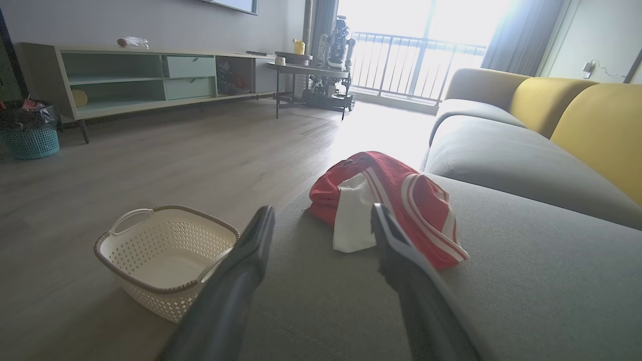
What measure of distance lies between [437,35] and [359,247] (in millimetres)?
3883

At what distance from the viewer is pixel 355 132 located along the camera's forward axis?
218.9cm

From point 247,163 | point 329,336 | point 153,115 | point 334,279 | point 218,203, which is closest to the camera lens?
point 329,336

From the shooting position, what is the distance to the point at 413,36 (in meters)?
3.398

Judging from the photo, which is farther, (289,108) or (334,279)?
(289,108)

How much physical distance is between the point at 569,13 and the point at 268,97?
3.306m

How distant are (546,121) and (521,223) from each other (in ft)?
5.102

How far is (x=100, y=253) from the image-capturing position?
53.2 centimetres

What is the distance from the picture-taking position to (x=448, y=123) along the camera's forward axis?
1.365m

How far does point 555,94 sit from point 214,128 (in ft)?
7.573

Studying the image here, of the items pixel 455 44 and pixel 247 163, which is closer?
pixel 247 163

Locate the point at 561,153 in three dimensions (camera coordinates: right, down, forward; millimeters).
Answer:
(928, -76, 900)

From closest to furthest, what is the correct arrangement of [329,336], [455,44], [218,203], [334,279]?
1. [329,336]
2. [334,279]
3. [218,203]
4. [455,44]

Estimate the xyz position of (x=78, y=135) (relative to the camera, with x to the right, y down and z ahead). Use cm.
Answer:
(-156.7, -24.4, 153.4)

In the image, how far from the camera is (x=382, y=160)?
399 millimetres

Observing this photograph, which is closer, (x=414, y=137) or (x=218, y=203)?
(x=218, y=203)

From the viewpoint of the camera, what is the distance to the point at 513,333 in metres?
0.226

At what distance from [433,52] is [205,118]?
3.095 meters

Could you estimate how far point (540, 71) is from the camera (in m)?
2.613

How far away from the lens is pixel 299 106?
9.557 feet

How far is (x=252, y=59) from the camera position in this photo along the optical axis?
2.348m

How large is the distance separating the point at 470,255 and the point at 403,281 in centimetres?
29.5

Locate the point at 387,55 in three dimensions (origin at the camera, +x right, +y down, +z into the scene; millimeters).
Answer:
(1012, -1742, 3620)
